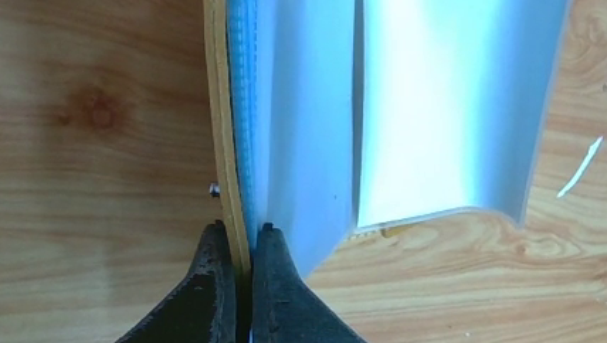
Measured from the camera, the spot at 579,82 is 25 cm away.
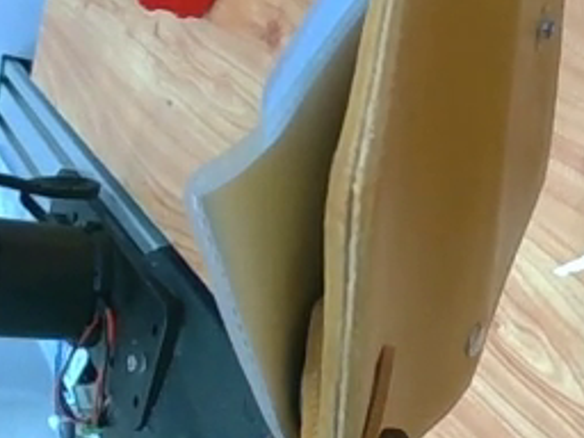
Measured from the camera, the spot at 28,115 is 73 cm away.
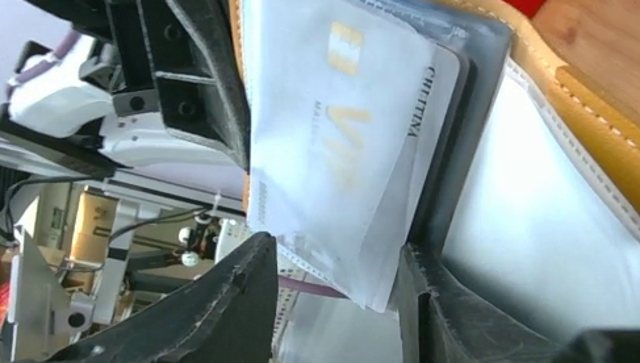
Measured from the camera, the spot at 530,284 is 10 cm away.
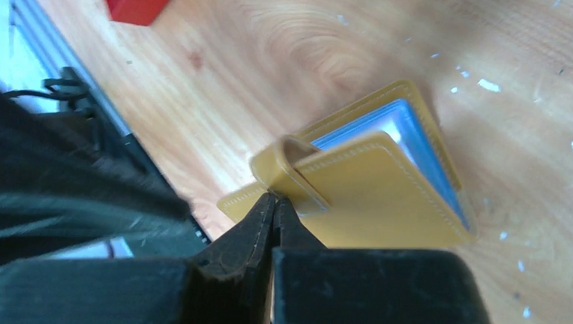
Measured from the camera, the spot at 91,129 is 34 cm away.
